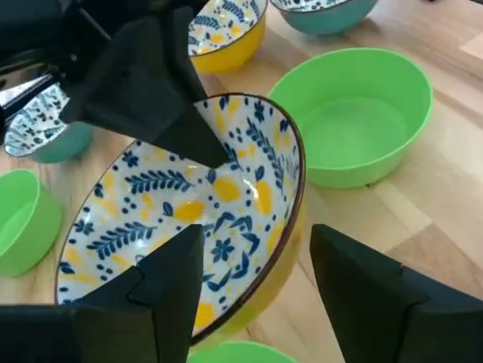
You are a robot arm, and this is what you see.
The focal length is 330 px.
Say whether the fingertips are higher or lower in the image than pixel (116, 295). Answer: higher
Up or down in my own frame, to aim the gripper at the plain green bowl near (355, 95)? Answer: up
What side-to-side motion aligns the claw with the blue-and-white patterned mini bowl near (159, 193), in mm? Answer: 50 millimetres to the left
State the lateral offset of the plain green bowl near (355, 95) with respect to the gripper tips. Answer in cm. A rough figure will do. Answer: 10 centimetres to the right
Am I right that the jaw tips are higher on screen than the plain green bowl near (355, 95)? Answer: no
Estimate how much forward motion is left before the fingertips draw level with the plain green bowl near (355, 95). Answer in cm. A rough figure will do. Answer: 20 centimetres
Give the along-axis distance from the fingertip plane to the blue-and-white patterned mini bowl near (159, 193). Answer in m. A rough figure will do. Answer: 0.07 metres
